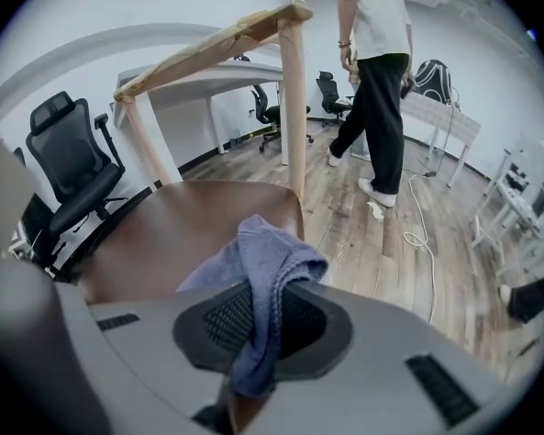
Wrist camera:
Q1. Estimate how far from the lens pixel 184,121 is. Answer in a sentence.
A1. The camera is 107.9 cm from pixel 184,121.

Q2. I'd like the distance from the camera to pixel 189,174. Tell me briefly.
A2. 125.9 cm from the camera.

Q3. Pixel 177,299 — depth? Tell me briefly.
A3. 6.3 cm from the camera.

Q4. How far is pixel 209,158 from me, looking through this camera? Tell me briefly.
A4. Maybe 150.2 cm.

